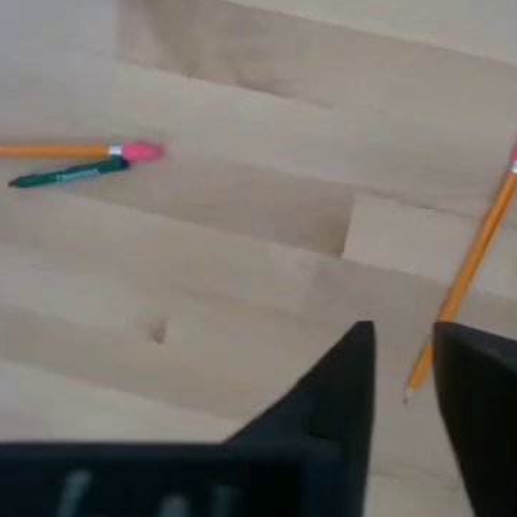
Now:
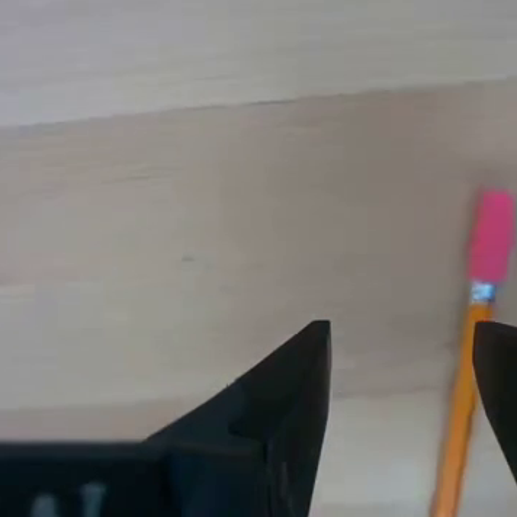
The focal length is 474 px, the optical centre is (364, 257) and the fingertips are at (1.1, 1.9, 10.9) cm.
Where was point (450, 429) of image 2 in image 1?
[473, 249]
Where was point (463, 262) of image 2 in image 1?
[511, 152]
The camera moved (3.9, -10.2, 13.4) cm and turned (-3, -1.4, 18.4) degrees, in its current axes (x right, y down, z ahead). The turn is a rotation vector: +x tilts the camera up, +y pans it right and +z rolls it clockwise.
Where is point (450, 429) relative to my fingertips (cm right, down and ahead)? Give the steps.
Match in image 1: (473, 249)
Lens distortion: small
Corrected for the turn = (473, 249) rotated by (3, 1.4, -18.4) degrees = (473, 188)
Disparity in y = 188 - 429 = -241 px
Pixels from centre = 188 - 257 = -69 px
Depth = (focal length * move down - pixels from centre * move ahead) / disparity = (474 * (-10.2) - (-69) * 13.4) / (-241) = (-4834.8 - (-924.6)) / (-241) = -3910.2 / (-241) = 16.2 cm
Right of the camera = (x - centre x) * depth / focal length = (450 - 364) * 16.2 / 474 = 2.9 cm
Down from the camera = (y - centre y) * depth / focal length = (429 - 257) * 16.2 / 474 = 5.9 cm
From the fingertips = (right, down, depth) - fingertips = (2.9, 5.9, 16.2) - (1.1, 1.9, 10.9) = (1.8, 4.0, 5.3) cm
Between the fingers? no
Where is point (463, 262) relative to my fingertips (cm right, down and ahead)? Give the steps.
Match in image 1: (511, 152)
Lens distortion: small
Corrected for the turn = (511, 152) rotated by (3, 1.4, -18.4) degrees = (480, 81)
Disparity in y = 81 - 262 = -181 px
Pixels from centre = 81 - 257 = -176 px
Depth = (focal length * move down - pixels from centre * move ahead) / disparity = (474 * (-10.2) - (-176) * 13.4) / (-181) = (-4834.8 - (-2358.4)) / (-181) = -2476.4 / (-181) = 13.7 cm
Right of the camera = (x - centre x) * depth / focal length = (463 - 364) * 13.7 / 474 = 2.9 cm
Down from the camera = (y - centre y) * depth / focal length = (262 - 257) * 13.7 / 474 = 0.1 cm
From the fingertips = (right, down, depth) - fingertips = (2.9, 0.1, 13.7) - (1.1, 1.9, 10.9) = (1.8, -1.8, 2.8) cm
Between the fingers? no
